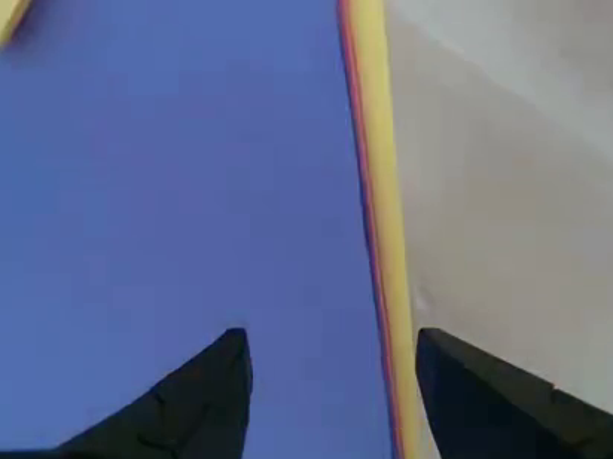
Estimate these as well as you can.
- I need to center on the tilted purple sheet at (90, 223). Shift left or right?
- Left.
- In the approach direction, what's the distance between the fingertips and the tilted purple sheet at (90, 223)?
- 0.081m.
